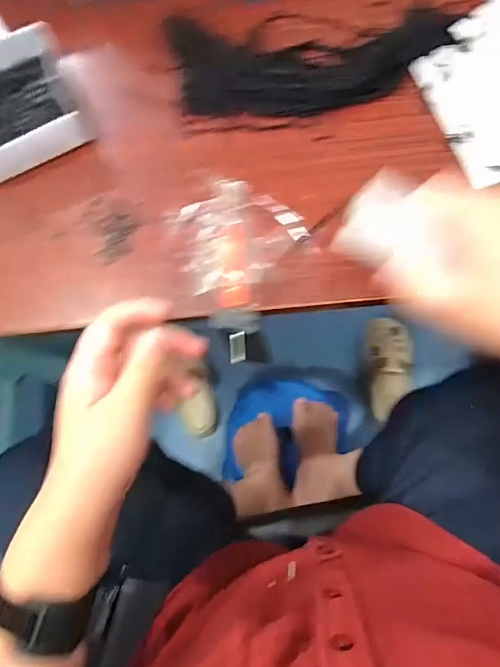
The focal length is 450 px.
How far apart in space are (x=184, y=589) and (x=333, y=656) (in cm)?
23.1

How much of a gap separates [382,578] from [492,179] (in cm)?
31.9

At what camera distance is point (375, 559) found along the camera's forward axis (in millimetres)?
372

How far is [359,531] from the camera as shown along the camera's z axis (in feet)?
1.40

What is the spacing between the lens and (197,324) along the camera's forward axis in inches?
13.01

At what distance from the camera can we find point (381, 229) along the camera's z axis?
253 millimetres

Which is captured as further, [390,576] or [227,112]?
[227,112]

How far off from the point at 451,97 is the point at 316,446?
1.945ft

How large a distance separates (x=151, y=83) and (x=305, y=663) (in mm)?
437

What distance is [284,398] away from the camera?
2.928 feet

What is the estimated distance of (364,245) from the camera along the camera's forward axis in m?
0.26

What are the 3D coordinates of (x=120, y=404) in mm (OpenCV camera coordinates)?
(-77, 43, 275)

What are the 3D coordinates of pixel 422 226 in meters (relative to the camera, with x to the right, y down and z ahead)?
(0.094, -0.058, 0.245)

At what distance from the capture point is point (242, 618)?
11.86 inches

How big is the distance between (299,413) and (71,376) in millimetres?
591

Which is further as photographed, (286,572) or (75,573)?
(286,572)

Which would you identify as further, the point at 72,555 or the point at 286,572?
the point at 286,572

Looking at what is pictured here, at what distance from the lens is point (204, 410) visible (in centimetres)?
105.3

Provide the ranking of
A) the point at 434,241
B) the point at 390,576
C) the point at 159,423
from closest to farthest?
the point at 434,241 < the point at 390,576 < the point at 159,423

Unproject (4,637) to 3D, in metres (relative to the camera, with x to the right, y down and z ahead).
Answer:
(-0.145, 0.180, 0.267)

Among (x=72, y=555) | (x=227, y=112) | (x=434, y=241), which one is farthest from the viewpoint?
(x=227, y=112)

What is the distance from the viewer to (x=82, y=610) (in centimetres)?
28.2

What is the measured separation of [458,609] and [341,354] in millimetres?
796
